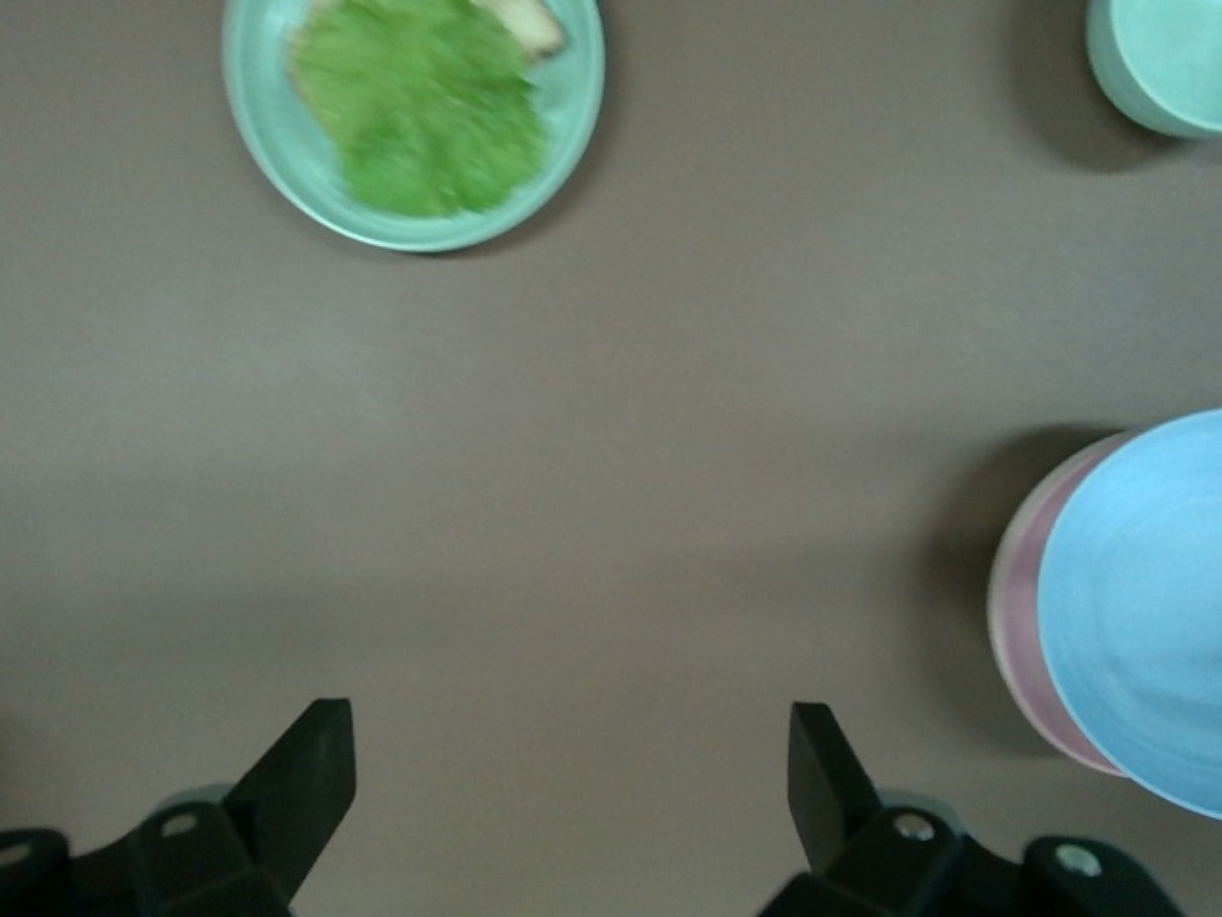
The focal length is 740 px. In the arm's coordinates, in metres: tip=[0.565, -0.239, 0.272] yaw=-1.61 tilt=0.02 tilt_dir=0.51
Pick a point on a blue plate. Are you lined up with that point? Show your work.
Blue plate: at (1146, 612)
Where the gripper would land: (605, 539)
Error right in the image ≈ 0.309 m
Error up in the image ≈ -0.047 m
Image right, in the arm's axes = (cos(yaw), sin(yaw)) = (cos(-1.61), sin(-1.61)) = (-0.039, -0.999)
Image up, in the arm's axes = (-sin(yaw), cos(yaw)) = (0.999, -0.039)
Move = error right × image right + error up × image up = 0.309 × (-0.039, -0.999) + (-0.047) × (0.999, -0.039) = (-0.059, -0.307) m
Goal = tip + move = (0.565, -0.239) + (-0.059, -0.307) = (0.506, -0.546) m
Length of the move = √((-0.059)² + (-0.307)²) = 0.313 m
Lined up (within 0.02 m)? 0.313 ≥ 0.02, so no
